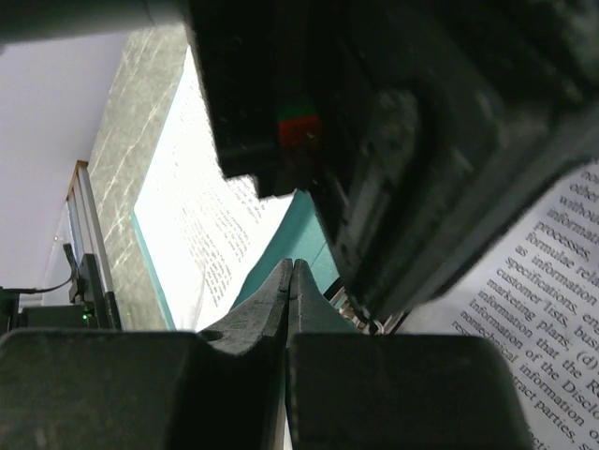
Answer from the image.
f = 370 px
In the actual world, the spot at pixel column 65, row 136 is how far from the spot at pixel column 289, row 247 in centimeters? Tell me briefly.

Approximately 49.8 cm.

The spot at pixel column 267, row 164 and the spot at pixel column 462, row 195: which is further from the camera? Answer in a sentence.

The spot at pixel column 267, row 164 is deeper.

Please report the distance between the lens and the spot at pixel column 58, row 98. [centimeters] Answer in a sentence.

It's 49.2 cm away.

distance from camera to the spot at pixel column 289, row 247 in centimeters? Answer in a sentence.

I'd say 18.6 cm.

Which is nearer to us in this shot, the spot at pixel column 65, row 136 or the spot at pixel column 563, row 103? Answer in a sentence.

The spot at pixel column 563, row 103 is closer to the camera.

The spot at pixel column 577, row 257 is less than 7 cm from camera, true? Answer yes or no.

No

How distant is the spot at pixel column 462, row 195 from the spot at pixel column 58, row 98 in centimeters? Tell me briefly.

Roughly 59.7 cm.

